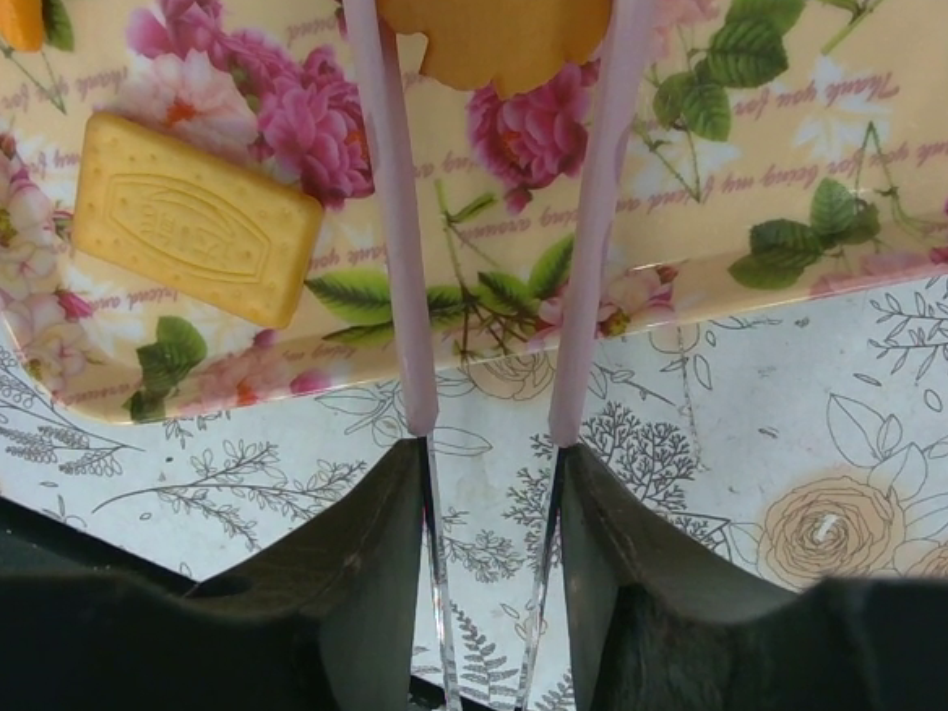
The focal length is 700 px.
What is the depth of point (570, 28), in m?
0.12
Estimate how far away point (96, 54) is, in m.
0.16
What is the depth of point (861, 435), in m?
0.19
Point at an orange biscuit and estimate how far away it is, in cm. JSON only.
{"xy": [182, 218], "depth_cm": 16.5}
